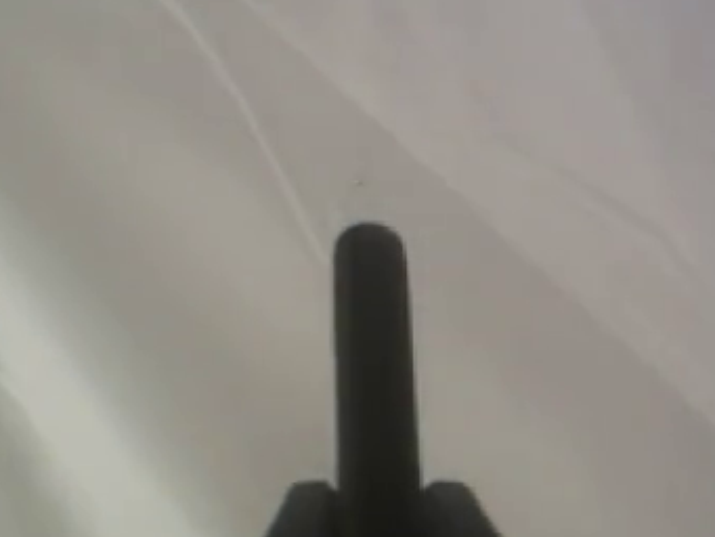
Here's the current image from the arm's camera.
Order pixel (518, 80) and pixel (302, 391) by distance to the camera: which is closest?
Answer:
Pixel (518, 80).
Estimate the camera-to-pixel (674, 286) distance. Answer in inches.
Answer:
About 16in.
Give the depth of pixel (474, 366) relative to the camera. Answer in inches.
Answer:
About 17in.
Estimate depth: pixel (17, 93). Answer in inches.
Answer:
About 19in.
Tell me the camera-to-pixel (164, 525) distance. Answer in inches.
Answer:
About 20in.
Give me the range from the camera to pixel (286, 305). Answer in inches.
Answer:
About 18in.
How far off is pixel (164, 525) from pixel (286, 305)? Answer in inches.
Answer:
About 6in.
